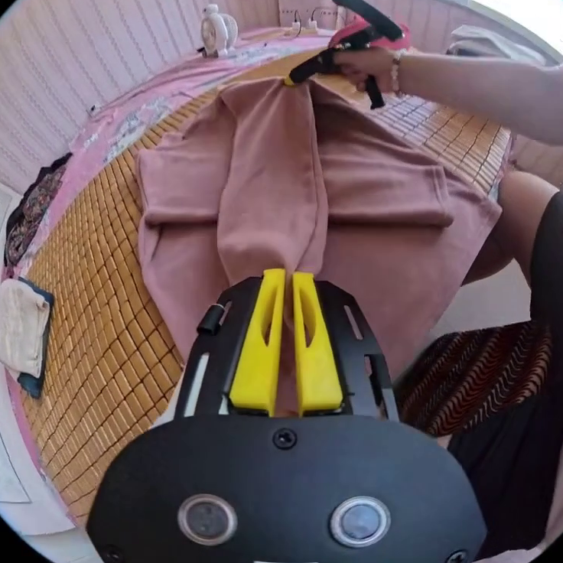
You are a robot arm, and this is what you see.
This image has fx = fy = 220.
Input: Could you work out the distance between the spot at (185, 91) and the spot at (151, 155)?
Options: 20.2 in | 32.1 in
Output: 20.2 in
Input: For this image, determine the depth of the spot at (427, 129).
Options: 19.3 in | 12.9 in
Output: 12.9 in
Input: Please tell me the depth of the spot at (448, 276) as seen from the camera.
Options: 9.0 in | 4.5 in
Output: 9.0 in
Input: Which is nearer to us in this shot, the spot at (343, 237) or the spot at (151, 155)?
Options: the spot at (343, 237) | the spot at (151, 155)
Output: the spot at (343, 237)
Input: Depth reading at the spot at (140, 336)?
Options: 25.3 in | 7.4 in | 11.1 in | 16.8 in
Output: 11.1 in
Input: How much extra distance from the camera does the spot at (185, 91) have compared with the spot at (209, 122)?
Options: 1.7 in | 3.5 in | 0.8 in | 7.2 in
Output: 7.2 in
